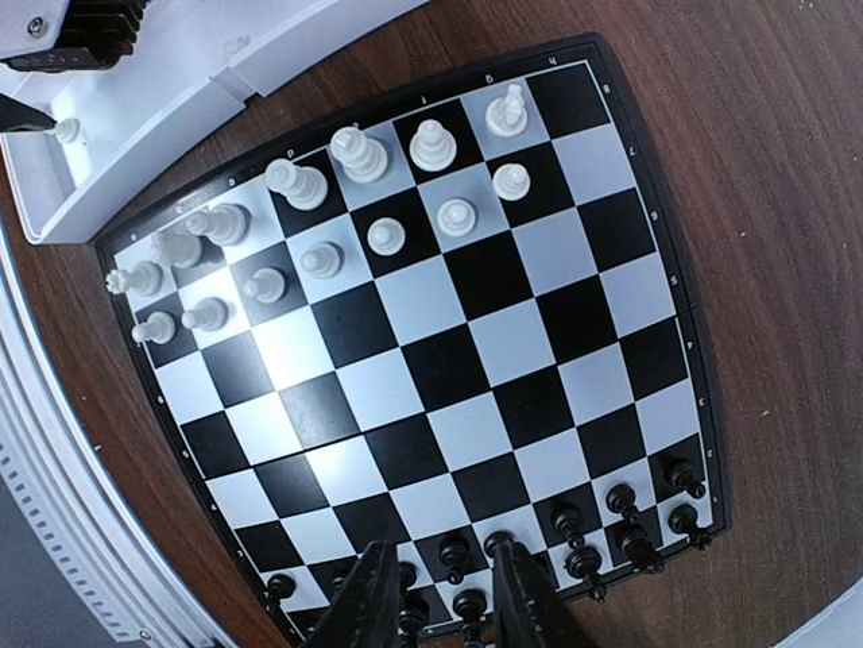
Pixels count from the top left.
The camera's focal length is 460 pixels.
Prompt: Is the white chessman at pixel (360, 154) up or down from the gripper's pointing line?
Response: up

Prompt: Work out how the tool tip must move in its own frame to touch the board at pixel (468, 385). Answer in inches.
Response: 0.4 right; 0.8 down; 4.4 forward

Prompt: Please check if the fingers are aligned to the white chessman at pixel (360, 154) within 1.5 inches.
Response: No

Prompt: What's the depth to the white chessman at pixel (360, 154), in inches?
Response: 6.1

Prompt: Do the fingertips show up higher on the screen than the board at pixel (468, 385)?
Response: No

